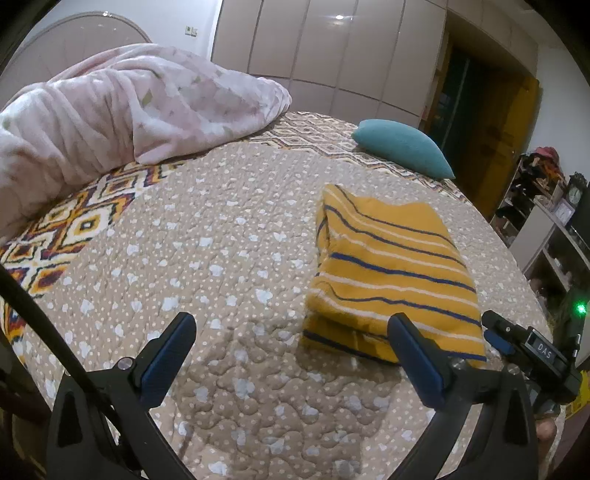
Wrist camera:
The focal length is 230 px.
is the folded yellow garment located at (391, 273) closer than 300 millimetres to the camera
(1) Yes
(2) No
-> (1) Yes
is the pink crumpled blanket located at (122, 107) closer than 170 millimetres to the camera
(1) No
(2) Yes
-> (1) No
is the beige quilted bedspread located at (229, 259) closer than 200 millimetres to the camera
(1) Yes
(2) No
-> (2) No
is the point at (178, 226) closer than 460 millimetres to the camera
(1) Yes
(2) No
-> (1) Yes
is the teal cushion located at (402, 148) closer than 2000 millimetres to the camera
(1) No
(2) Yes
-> (2) Yes
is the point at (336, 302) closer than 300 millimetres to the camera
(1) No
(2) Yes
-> (2) Yes
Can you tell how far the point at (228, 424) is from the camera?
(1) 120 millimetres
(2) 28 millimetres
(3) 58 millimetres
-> (1) 120 millimetres
